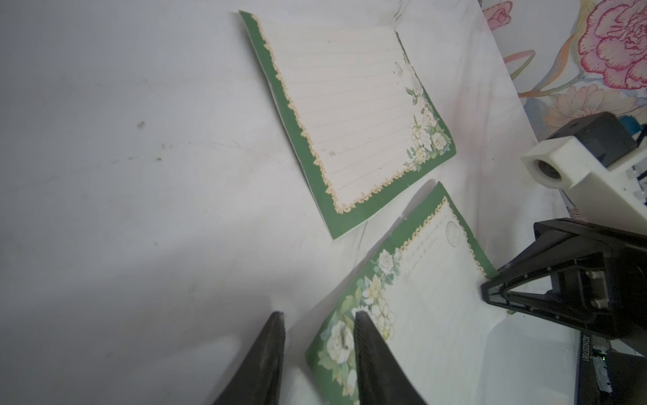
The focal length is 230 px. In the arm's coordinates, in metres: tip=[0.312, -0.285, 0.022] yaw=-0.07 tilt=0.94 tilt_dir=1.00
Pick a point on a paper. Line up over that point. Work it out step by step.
Paper: pixel (369, 135)
Spot straight below the gripper: (305, 320)
Offset right in the picture ≈ 0.048 m
Offset up in the picture ≈ 0.108 m
Picture right, in the arm's axes = (cos(yaw), sin(yaw)) = (cos(-0.07), sin(-0.07)) = (0.998, -0.070)
Picture up, in the arm's axes = (-sin(yaw), cos(yaw)) = (0.070, 0.998)
Move = offset right × picture right + offset up × picture up = 0.048 × (0.998, -0.070) + 0.108 × (0.070, 0.998) = (0.055, 0.104) m
Goal = tip + move = (0.312, -0.285) + (0.055, 0.104) = (0.367, -0.181) m
Length of the move = √(0.055² + 0.104²) = 0.118 m
Already lined up (within 0.02 m)? 0.118 ≥ 0.02, so no
